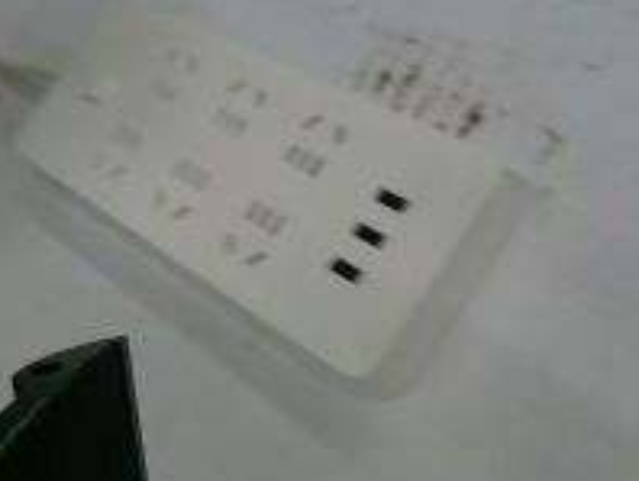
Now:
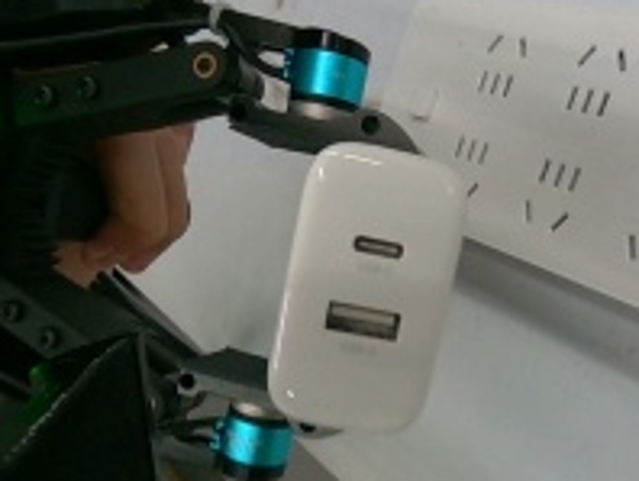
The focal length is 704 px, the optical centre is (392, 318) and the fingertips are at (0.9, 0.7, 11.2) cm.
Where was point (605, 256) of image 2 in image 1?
[209, 248]
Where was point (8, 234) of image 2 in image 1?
out of view
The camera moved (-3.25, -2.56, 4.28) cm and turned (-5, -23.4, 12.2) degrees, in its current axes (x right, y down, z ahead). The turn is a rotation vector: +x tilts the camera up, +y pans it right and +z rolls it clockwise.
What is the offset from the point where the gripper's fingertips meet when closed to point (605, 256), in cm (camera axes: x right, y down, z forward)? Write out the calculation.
In image 1: (209, 248)
Lens distortion: small
With the camera's turn undone = (209, 248) rotated by (5, 23.4, -12.2) degrees = (482, 197)
Parallax in x = 482 − 605 = -123 px
Pixels from centre = 482 − 392 = 90 px
Depth = (focal length × move right − pixels from centre × move ahead) ÷ parallax = (704 × (-3.25) − 90 × 4.28) ÷ (-123) = (-2288 − 385.2) ÷ (-123) = -2673.2 ÷ (-123) = 21.7 cm
Right of the camera = (x − centre x) × depth ÷ focal length = (605 − 392) × 21.7 ÷ 704 = 6.6 cm
Down from the camera = (y − centre y) × depth ÷ focal length = (256 − 318) × 21.7 ÷ 704 = -1.9 cm
From the fingertips = (right, down, depth) − fingertips = (6.6, -1.9, 21.7) − (0.9, 0.7, 11.2) = (5.7, -2.6, 10.5) cm
Between the fingers? no
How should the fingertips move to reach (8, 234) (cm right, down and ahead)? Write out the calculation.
In image 1: out of view, so can't triangulate
Estimated depth ≈ 15.5 cm
Right of the camera = (x − centre x) × depth ÷ focal length = (8 − 392) × 15.5 ÷ 704 = -8.5 cm
Down from the camera = (y − centre y) × depth ÷ focal length = (234 − 318) × 15.5 ÷ 704 = -1.8 cm
From the fingertips = (right, down, depth) − fingertips = (-8.5, -1.8, 15.5) − (0.9, 0.7, 11.2) = (-9.4, -2.5, 4.3) cm
Between the fingers? no
